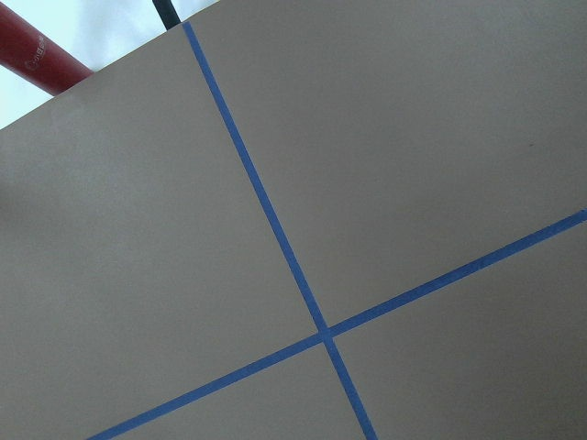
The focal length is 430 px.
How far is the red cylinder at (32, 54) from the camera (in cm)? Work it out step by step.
True size ≈ 6.2 cm
Edges: (18, 74), (47, 36)
Size in the image = √((47 - 18)² + (74 - 36)²) = 48 px
Depth = focal length · true size / size in the image = 430 · 6.2 / 48 = 55.5 cm
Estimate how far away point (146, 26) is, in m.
0.635
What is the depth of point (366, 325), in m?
0.414
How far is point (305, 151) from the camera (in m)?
0.453
